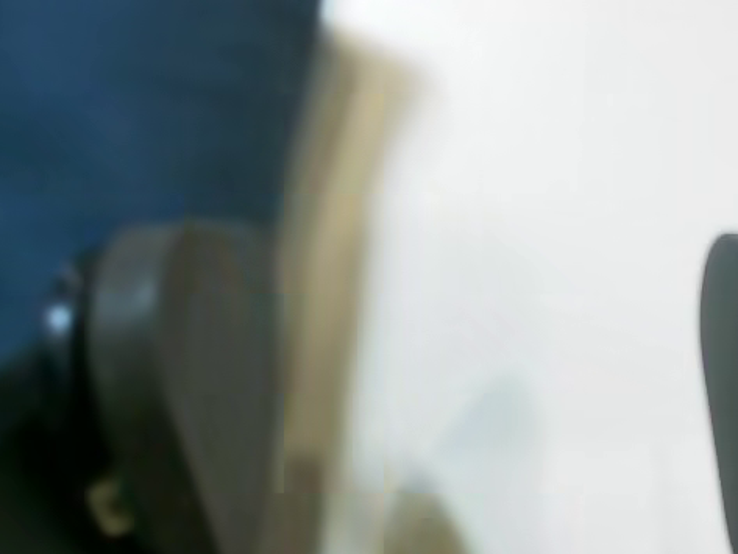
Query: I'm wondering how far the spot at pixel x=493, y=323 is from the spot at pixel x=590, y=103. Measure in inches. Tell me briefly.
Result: My estimate is 1.7 inches.
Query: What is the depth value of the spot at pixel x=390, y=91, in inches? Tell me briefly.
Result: Roughly 6.4 inches from the viewpoint.
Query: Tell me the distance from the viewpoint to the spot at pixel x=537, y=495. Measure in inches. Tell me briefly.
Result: Roughly 5.7 inches from the viewpoint.
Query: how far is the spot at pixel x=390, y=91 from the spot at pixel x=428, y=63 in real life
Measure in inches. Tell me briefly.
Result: Looks like 0.3 inches.
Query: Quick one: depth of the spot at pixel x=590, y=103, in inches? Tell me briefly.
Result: 6.1 inches from the camera.
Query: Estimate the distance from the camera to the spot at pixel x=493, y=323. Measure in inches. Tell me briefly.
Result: Roughly 6.0 inches.
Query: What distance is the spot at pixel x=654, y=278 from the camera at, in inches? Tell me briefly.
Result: About 5.9 inches from the camera.
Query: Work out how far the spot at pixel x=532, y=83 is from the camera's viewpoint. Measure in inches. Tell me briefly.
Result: It's roughly 6.2 inches from the lens.
